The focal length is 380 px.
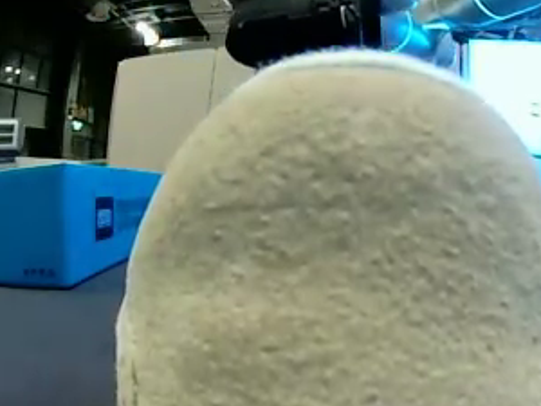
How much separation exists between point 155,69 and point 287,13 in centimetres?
271.6

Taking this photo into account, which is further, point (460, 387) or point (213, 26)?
point (213, 26)

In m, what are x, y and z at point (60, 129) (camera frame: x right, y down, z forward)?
(-3.399, -1.340, 5.443)

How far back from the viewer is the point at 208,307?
4.6cm

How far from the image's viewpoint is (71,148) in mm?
5484

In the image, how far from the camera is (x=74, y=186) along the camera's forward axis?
1.328ft

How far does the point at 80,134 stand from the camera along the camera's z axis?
5.543 m

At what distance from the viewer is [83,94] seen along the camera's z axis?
5568 mm

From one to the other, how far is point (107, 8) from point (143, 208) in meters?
5.941

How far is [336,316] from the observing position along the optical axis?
0.138ft

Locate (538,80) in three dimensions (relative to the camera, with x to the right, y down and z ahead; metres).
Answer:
(1.309, -0.718, 1.547)

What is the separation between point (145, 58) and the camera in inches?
105.43

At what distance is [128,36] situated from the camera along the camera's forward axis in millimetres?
5712

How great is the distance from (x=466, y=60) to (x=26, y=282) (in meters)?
2.163

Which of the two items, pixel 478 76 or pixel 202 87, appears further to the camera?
pixel 202 87

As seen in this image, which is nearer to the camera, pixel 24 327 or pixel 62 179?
pixel 24 327

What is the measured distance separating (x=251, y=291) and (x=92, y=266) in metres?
0.470

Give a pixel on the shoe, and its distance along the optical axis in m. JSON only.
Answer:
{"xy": [341, 313], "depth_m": 0.042}
